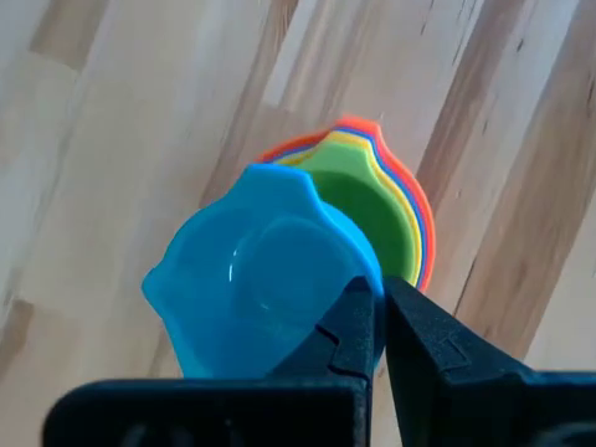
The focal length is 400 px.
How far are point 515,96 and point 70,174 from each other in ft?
0.78

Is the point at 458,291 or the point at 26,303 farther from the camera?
the point at 26,303

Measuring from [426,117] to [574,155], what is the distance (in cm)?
7.8

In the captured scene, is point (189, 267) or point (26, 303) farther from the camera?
point (26, 303)

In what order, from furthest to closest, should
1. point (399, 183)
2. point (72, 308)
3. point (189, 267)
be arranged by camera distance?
point (72, 308), point (399, 183), point (189, 267)

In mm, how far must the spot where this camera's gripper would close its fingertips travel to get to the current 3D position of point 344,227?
21

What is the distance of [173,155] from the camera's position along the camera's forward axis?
22.0cm

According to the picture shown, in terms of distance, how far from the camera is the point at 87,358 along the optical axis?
0.757 feet

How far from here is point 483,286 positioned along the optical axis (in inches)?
7.80

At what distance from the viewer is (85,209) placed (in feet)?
0.75

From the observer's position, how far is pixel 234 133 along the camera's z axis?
215 mm

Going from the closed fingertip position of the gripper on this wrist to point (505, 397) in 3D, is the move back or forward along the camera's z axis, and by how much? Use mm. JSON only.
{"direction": "back", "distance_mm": 68}

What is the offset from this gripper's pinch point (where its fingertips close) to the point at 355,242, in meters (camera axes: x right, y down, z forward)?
(-0.007, -0.014, 0.002)

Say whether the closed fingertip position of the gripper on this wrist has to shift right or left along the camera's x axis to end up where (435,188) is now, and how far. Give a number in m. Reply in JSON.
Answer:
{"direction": "right", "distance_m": 0.048}

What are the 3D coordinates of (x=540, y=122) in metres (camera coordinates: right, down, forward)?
(0.124, -0.052, 0.191)

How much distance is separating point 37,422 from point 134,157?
15.7 centimetres

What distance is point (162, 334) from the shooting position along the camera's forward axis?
22.4 cm

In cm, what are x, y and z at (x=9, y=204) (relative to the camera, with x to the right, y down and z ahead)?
(-15.5, -1.0, 23.4)

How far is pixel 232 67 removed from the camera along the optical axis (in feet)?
0.70

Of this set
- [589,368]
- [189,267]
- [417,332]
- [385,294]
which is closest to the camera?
[417,332]

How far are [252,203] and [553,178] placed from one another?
164 millimetres

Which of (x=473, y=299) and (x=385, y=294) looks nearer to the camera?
(x=385, y=294)

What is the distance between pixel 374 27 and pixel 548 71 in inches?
3.59

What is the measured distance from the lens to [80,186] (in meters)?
0.23

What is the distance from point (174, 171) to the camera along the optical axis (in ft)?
0.72

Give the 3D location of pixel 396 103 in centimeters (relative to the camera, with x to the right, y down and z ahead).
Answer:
(5.1, -6.1, 20.2)

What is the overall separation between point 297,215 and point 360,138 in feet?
0.16
